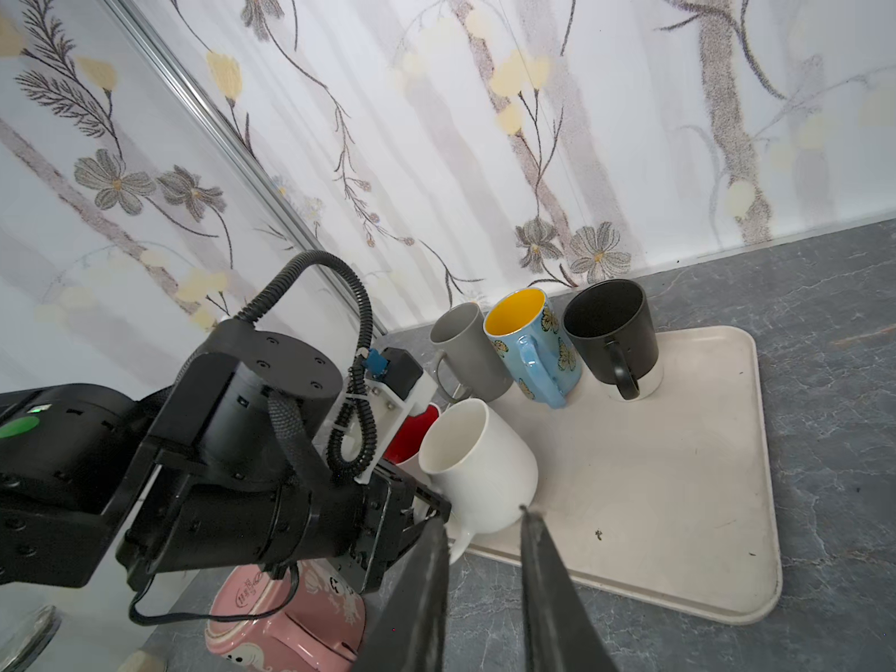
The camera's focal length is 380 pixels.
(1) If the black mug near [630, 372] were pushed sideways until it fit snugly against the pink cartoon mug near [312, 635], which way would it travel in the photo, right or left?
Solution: left
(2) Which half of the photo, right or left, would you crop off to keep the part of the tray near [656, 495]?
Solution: left
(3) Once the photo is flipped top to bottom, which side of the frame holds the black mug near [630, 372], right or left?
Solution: right
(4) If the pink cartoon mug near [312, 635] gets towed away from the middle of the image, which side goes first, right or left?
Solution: left
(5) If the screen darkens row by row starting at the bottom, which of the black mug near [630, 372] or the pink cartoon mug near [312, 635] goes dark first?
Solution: the pink cartoon mug
